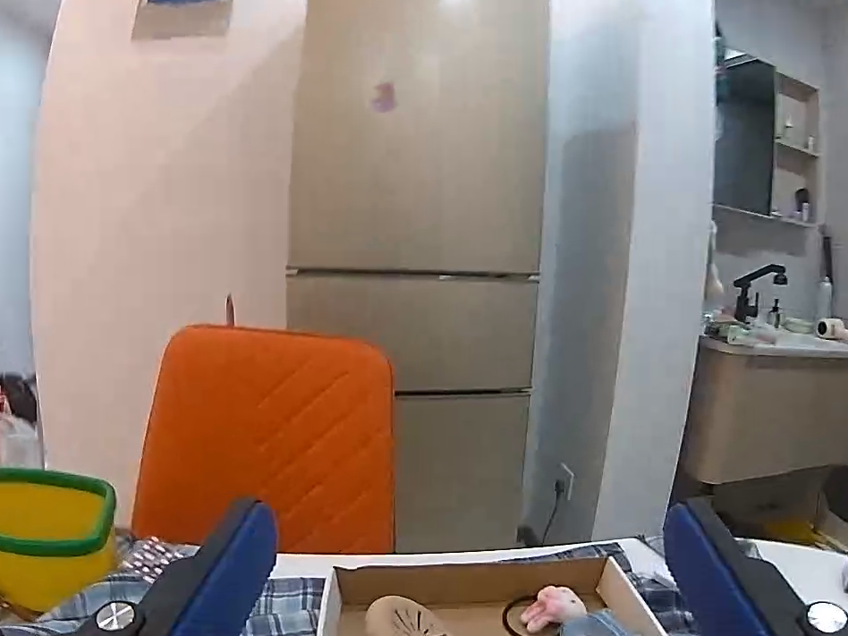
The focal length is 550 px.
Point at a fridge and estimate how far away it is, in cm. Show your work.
Location: (419, 130)
Endpoints: (290, 226), (540, 237)
Size in the image = √((540 - 290)² + (237 - 226)²) = 250 px
Actual size ≈ 51.0 cm
Distance from the camera = focal length × actual size / size in the image = 550 × 51.0 / 250 = 112.2 cm
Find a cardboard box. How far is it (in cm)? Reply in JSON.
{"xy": [469, 598], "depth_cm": 43.2}
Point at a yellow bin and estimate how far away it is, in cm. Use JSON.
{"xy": [12, 521], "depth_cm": 33.3}
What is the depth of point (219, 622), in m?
0.089
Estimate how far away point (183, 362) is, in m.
0.676
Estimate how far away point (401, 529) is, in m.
1.189
